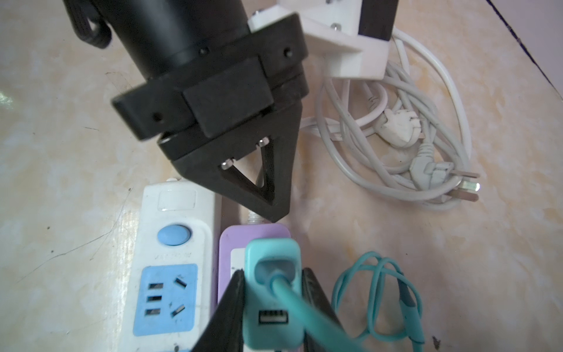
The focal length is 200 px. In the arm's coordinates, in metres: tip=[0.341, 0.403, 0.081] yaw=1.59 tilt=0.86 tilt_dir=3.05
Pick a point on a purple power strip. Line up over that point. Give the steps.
Purple power strip: pixel (231, 243)
Spot straight below the gripper: (260, 268)
Error right in the picture ≈ -0.023 m
Error up in the picture ≈ 0.016 m
Picture right, in the arm's axes = (cos(yaw), sin(yaw)) = (cos(1.59), sin(1.59)) = (-0.019, 1.000)
Picture up, in the arm's axes = (-sin(yaw), cos(yaw)) = (-1.000, -0.019)
Move = error right × picture right + error up × picture up = -0.023 × (-0.019, 1.000) + 0.016 × (-1.000, -0.019) = (-0.016, -0.023) m
Target = tip + move = (0.341, 0.403) + (-0.016, -0.023) = (0.325, 0.380) m
Length of the move = √((-0.016)² + (-0.023)²) = 0.028 m
Already lined up (within 0.02 m)? 0.028 ≥ 0.02, so no
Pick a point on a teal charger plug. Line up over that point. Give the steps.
Teal charger plug: pixel (268, 335)
Spot straight below the gripper: (260, 268)
Error right in the picture ≈ -0.003 m
Error up in the picture ≈ -0.015 m
Picture right, in the arm's axes = (cos(yaw), sin(yaw)) = (cos(1.59), sin(1.59)) = (-0.019, 1.000)
Picture up, in the arm's axes = (-sin(yaw), cos(yaw)) = (-1.000, -0.019)
Move = error right × picture right + error up × picture up = -0.003 × (-0.019, 1.000) + (-0.015) × (-1.000, -0.019) = (0.015, -0.003) m
Target = tip + move = (0.341, 0.403) + (0.015, -0.003) = (0.356, 0.400) m
Length of the move = √(0.015² + (-0.003)²) = 0.015 m
Already lined up (within 0.02 m)? 0.015 < 0.02, so yes
